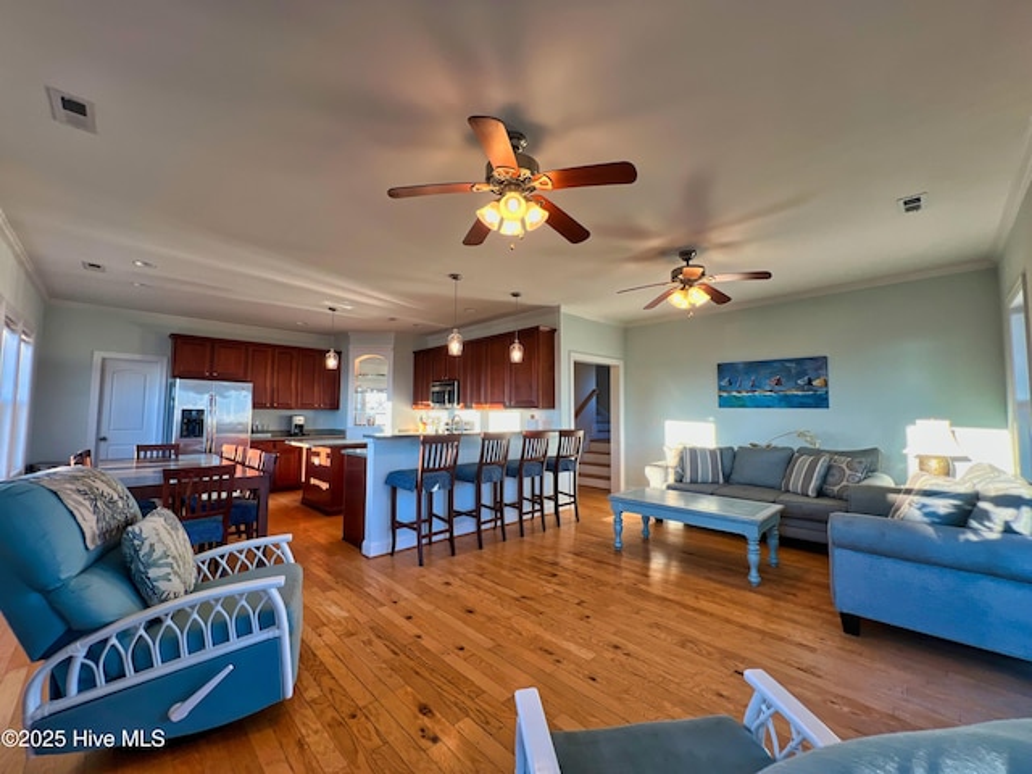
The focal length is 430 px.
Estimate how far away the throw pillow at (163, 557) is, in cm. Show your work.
Edge pixels: (145, 515), (177, 598)
Actual size ≈ 35.3 cm
Size in the image = √((177 - 145)² + (598 - 515)²) = 89 px
Depth = focal length · actual size / size in the image = 430 · 35.3 / 89 = 170.6 cm
